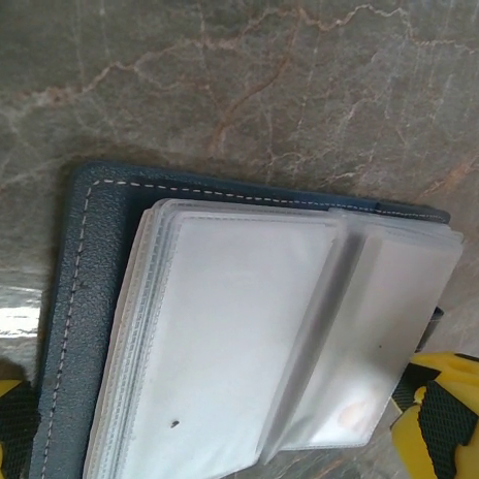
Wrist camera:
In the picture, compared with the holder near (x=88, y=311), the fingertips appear lower.
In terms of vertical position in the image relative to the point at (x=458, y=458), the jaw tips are further up.
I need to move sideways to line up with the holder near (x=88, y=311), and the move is 3 centimetres left.
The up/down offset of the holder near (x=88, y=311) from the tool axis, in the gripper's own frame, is 2 centimetres up.
